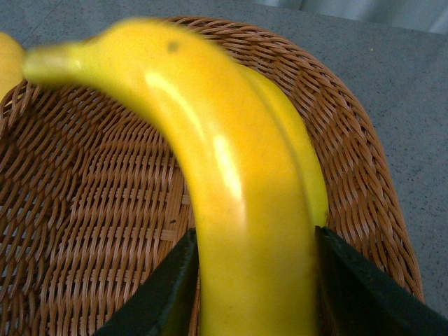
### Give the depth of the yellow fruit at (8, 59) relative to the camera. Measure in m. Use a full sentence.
In this image, the depth of the yellow fruit at (8, 59) is roughly 0.245 m.

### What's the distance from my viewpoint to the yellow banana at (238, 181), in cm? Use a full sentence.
Seen from the camera, the yellow banana at (238, 181) lies at a depth of 8.3 cm.

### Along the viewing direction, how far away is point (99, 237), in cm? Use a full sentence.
Along the camera's viewing axis, point (99, 237) is 19.4 cm out.

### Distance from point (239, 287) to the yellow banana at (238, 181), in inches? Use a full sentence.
A straight line from the yellow banana at (238, 181) to point (239, 287) would be 1.2 in long.

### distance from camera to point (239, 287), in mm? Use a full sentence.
The camera sees point (239, 287) at a depth of 81 mm.

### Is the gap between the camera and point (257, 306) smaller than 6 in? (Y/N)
Y

